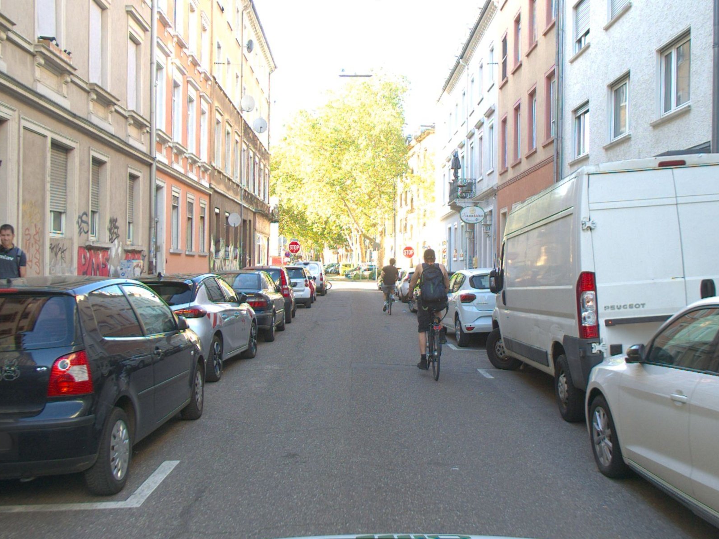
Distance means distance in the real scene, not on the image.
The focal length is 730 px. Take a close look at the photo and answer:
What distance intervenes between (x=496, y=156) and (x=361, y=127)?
45.5 meters

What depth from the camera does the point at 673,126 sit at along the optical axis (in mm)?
13546

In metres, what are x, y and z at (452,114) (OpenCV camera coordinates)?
(5.71, -9.10, 44.47)

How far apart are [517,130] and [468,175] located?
443 inches

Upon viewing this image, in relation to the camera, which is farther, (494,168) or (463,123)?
(463,123)

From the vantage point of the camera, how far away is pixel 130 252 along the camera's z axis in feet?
63.1

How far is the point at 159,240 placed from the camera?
22743mm

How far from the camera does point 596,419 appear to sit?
19.8 ft

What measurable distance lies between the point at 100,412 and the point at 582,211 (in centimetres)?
457

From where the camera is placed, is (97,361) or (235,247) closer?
(97,361)

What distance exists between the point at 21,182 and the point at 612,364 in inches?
431

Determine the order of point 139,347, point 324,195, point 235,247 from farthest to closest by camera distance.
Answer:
point 324,195 → point 235,247 → point 139,347

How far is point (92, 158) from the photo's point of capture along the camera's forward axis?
16.4 metres

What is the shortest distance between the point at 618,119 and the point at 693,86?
4.45 metres

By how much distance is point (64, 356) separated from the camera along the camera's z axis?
465cm

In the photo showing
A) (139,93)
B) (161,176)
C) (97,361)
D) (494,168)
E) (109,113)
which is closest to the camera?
(97,361)

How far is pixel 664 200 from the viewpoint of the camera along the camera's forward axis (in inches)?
269

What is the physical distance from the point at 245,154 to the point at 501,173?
16.2 m

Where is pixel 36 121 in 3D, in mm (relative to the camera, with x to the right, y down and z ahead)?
(-5929, -2593, 13439)

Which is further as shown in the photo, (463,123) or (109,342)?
(463,123)

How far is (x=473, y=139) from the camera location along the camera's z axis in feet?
120

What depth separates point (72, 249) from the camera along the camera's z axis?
606 inches

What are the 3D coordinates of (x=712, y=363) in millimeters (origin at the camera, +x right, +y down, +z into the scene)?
(2037, 516, 4144)
